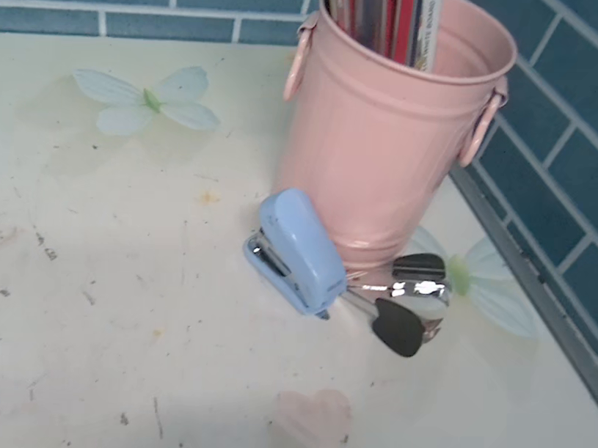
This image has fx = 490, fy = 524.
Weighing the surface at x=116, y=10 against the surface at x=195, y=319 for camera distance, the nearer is the surface at x=195, y=319.
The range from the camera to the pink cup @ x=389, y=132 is 25.2 cm.
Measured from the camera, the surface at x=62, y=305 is 23.7 cm away.
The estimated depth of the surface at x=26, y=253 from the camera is 25.3 cm.
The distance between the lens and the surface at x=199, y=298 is 26.4 cm.
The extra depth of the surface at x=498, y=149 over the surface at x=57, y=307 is 23.5 cm.
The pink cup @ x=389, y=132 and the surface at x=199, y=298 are 12.4 cm apart.
